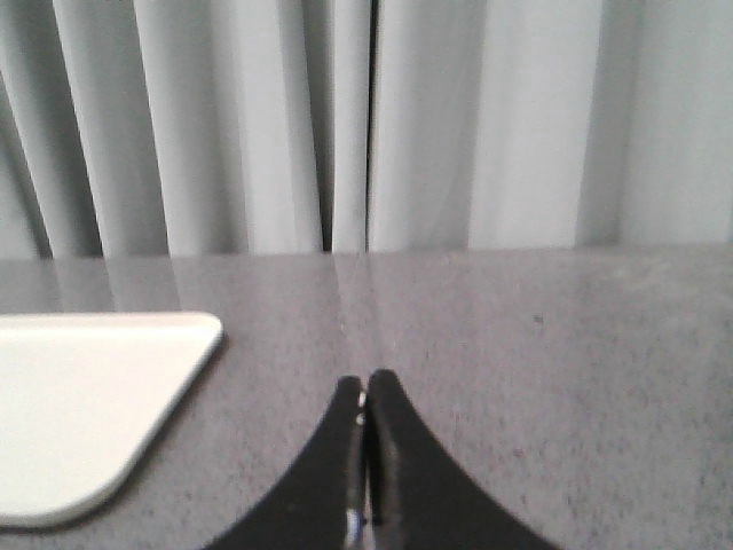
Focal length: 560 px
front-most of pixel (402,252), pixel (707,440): pixel (707,440)
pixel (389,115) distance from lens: 24 in
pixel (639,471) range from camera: 11 in
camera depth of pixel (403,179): 25 in
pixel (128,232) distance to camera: 28 in
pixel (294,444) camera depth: 13 in
